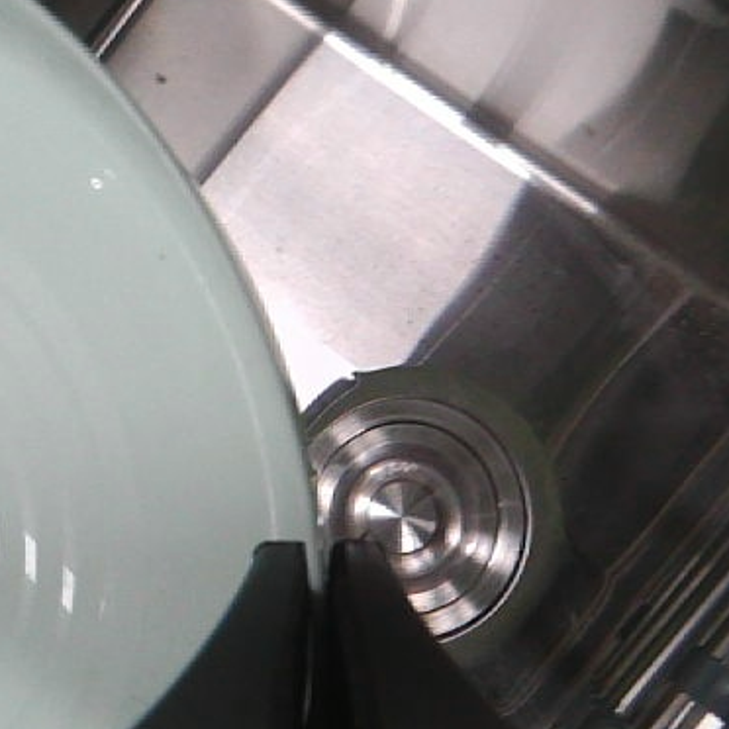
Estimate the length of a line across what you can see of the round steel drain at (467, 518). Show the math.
Physical size ≈ 12.9 cm
Edges: (339, 396), (543, 590)
Size in pixels = sqrt((543 - 339)^2 + (590 - 396)^2) = 282 px
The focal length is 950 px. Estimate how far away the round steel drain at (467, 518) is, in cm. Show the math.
Distance from the camera = focal length * physical size / size in pixels = 950 * 12.9 / 282 = 43.5 cm
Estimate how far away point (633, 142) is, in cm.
41.6
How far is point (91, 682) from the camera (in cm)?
14.2
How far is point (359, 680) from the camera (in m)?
0.08
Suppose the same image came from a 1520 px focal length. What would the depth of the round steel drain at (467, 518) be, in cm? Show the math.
Distance from the camera = focal length * physical size / size in pixels = 1520 * 12.9 / 282 = 69.5 cm
